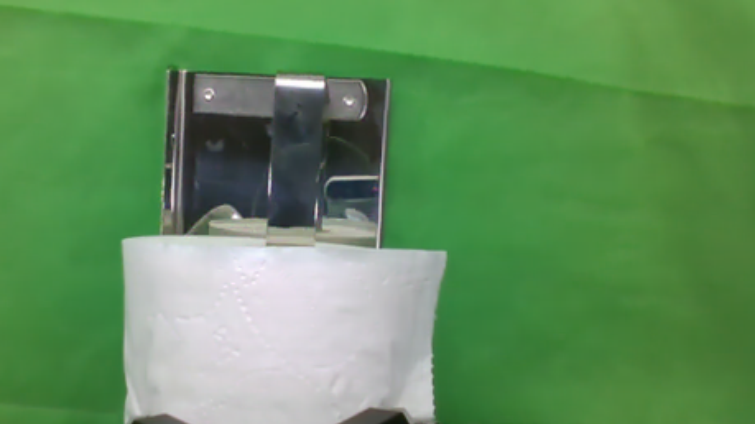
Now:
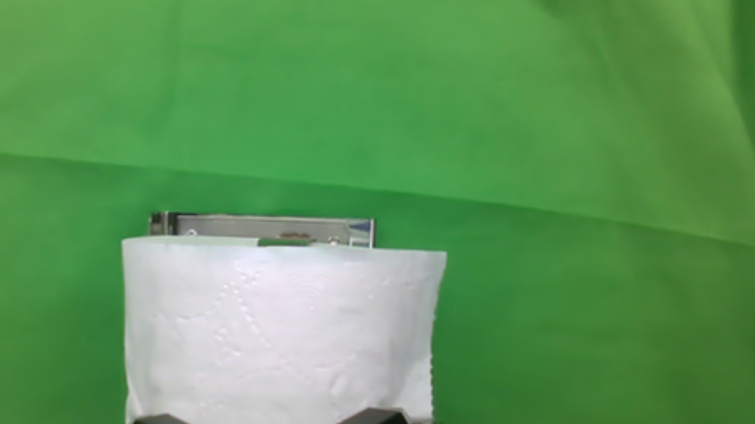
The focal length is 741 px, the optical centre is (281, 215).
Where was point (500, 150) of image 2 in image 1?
[517, 15]
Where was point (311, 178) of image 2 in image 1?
[328, 39]
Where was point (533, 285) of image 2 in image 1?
[545, 150]
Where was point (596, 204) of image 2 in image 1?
[610, 71]
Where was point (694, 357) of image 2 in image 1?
[703, 225]
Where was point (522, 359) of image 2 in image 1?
[532, 223]
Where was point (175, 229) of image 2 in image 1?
[192, 88]
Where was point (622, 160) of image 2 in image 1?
[638, 27]
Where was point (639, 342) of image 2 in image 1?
[648, 209]
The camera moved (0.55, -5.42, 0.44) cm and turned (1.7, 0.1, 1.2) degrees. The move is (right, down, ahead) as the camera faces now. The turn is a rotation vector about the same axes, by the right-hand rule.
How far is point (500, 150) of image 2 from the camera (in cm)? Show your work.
In image 1: (517, 15)
Lens distortion: small
With the camera's turn undone = (517, 15) rotated by (-1.7, -0.1, -1.2) degrees = (510, 34)
Parallax in y = 34 - 150 = -116 px
Pixels from centre = 34 - 215 = -181 px
Depth = (focal length * move down - pixels from centre * move ahead) / parallax = (741 * (-5.42) - (-181) * 0.44) / (-116) = (-4016.22 - (-79.64)) / (-116) = -3936.58 / (-116) = 33.9 cm
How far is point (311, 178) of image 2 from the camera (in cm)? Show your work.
In image 1: (328, 39)
Lens distortion: small
With the camera's turn undone = (328, 39) rotated by (-1.7, -0.1, -1.2) degrees = (323, 61)
Parallax in y = 61 - 178 = -117 px
Pixels from centre = 61 - 215 = -154 px
Depth = (focal length * move down - pixels from centre * move ahead) / parallax = (741 * (-5.42) - (-154) * 0.44) / (-117) = (-4016.22 - (-67.76)) / (-117) = -3948.46 / (-117) = 33.7 cm
